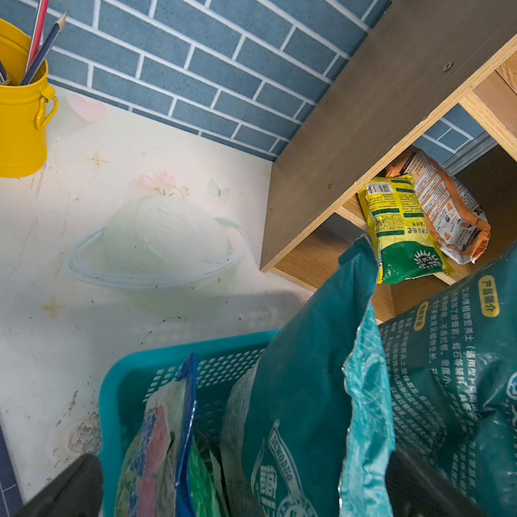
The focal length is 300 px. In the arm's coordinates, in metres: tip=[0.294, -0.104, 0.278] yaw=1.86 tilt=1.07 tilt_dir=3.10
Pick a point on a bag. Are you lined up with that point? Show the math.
Bag: at (488, 351)
Going straight down, the gripper lands at: (110, 462)
Error right in the image ≈ 0.167 m
Error up in the image ≈ 0.053 m
Image right, in the arm's axes = (cos(yaw), sin(yaw)) = (cos(1.86), sin(1.86)) = (-0.285, 0.958)
Image up, in the arm's axes = (-sin(yaw), cos(yaw)) = (-0.958, -0.285)
Move = error right * image right + error up * image up = 0.167 * (-0.285, 0.958) + 0.053 * (-0.958, -0.285) = (-0.098, 0.145) m
Target = tip + move = (0.294, -0.104) + (-0.098, 0.145) = (0.196, 0.041) m
Distance to move = sqrt((-0.098)^2 + 0.145^2) = 0.175 m
Lined up (within 0.02 m)? 0.175 >= 0.02, so no
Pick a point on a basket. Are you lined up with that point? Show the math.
Basket: at (143, 370)
Going straight down, the gripper lands at: (110, 462)
Error right in the image ≈ 0.002 m
Error up in the image ≈ 0.065 m
Image right, in the arm's axes = (cos(yaw), sin(yaw)) = (cos(1.86), sin(1.86)) = (-0.285, 0.958)
Image up, in the arm's axes = (-sin(yaw), cos(yaw)) = (-0.958, -0.285)
Move = error right * image right + error up * image up = 0.002 * (-0.285, 0.958) + 0.065 * (-0.958, -0.285) = (-0.063, -0.017) m
Target = tip + move = (0.294, -0.104) + (-0.063, -0.017) = (0.231, -0.121) m
Distance to move = sqrt((-0.063)^2 + (-0.017)^2) = 0.065 m
Lined up (within 0.02 m)? 0.065 >= 0.02, so no
